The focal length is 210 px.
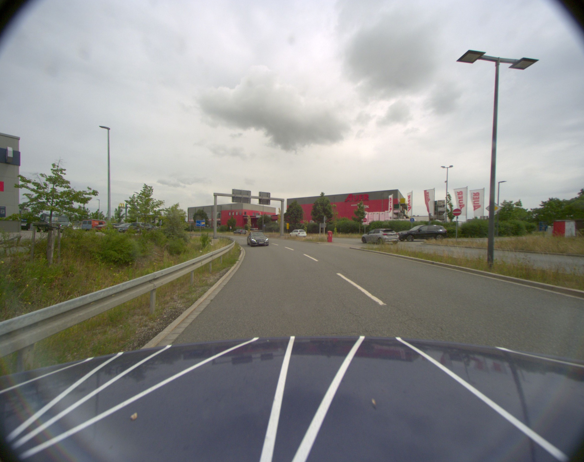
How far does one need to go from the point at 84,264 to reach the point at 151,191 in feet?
30.8

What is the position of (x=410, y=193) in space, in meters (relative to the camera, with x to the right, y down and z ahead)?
(19.55, -6.13, 33.93)

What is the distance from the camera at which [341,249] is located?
15.5m

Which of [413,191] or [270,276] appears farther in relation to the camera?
[413,191]

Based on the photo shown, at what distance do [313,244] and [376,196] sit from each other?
42262mm

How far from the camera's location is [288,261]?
1096 cm

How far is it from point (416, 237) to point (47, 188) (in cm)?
2571

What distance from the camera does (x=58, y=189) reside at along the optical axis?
9461 millimetres

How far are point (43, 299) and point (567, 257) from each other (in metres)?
21.0

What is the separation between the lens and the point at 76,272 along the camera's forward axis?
924 cm

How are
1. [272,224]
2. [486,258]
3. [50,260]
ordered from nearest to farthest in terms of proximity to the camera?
[486,258] < [50,260] < [272,224]

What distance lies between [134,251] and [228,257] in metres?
7.40

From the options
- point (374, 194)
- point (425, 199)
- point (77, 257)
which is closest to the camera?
point (77, 257)

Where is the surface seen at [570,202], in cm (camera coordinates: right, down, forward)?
(6366, -650, 4656)

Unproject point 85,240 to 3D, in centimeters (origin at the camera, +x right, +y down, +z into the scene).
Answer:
(-1140, 56, 1145)

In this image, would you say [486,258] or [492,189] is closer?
[492,189]

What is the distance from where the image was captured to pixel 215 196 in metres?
30.3

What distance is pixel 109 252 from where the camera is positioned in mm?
11858

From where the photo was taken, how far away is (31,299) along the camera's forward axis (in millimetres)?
7172

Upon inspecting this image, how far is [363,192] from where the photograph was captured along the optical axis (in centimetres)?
5792

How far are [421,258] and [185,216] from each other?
98.7 ft

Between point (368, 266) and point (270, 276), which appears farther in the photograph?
point (368, 266)

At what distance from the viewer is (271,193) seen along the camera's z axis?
34786 millimetres
